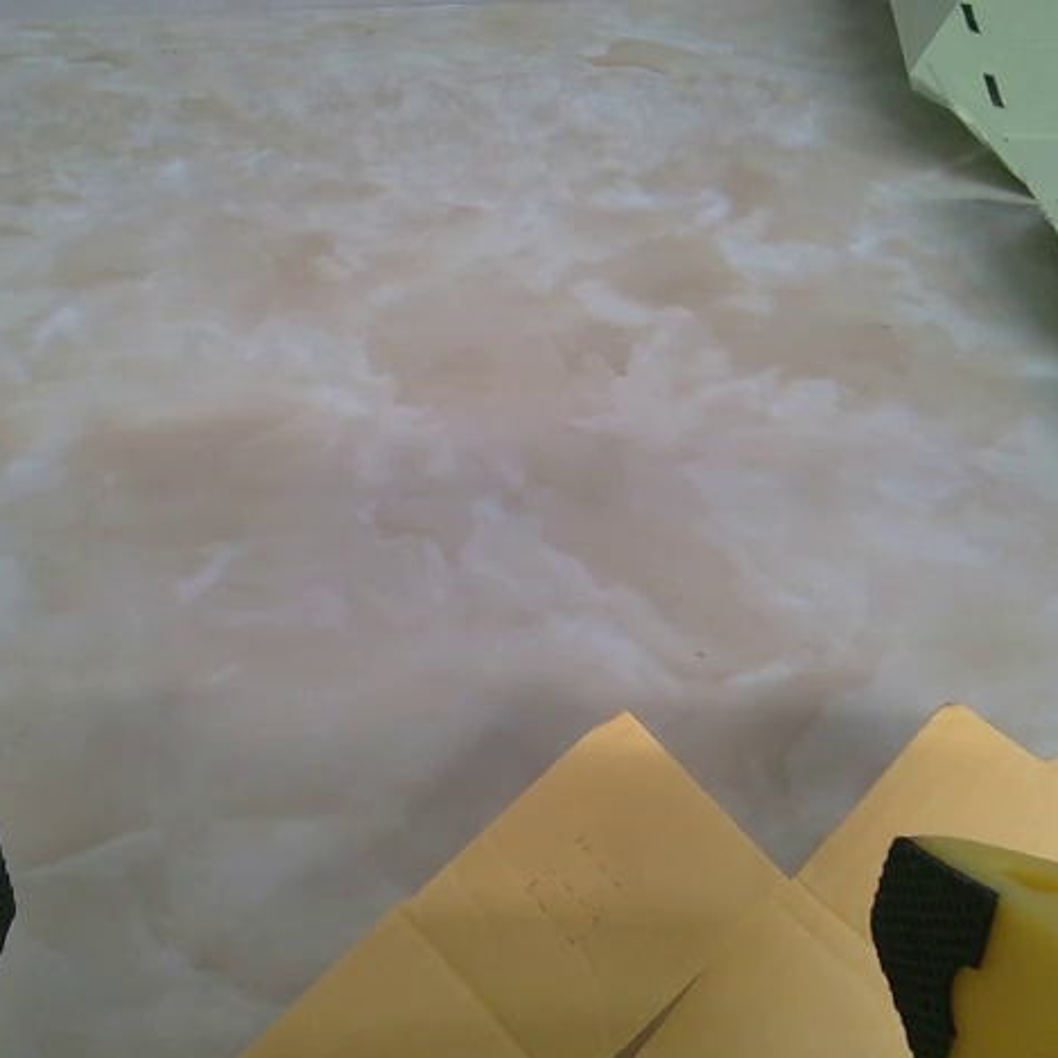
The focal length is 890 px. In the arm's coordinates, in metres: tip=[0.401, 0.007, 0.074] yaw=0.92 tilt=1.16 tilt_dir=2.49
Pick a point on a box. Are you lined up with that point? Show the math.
Box: at (611, 937)
Going straight down, the gripper lands at: (437, 984)
Gap right in the image ≈ 0.026 m
Gap up in the image ≈ 0.006 m
Image right, in the arm's axes = (cos(yaw), sin(yaw)) = (cos(0.92), sin(0.92)) = (0.606, 0.796)
Image up, in the arm's axes = (-sin(yaw), cos(yaw)) = (-0.796, 0.606)
Move = gap right × image right + gap up × image up = 0.026 × (0.606, 0.796) + 0.006 × (-0.796, 0.606) = (0.011, 0.024) m
Goal = tip + move = (0.401, 0.007) + (0.011, 0.024) = (0.412, 0.031) m
Length of the move = √(0.011² + 0.024²) = 0.026 m
Lined up (within 0.02 m)? 0.026 ≥ 0.02, so no
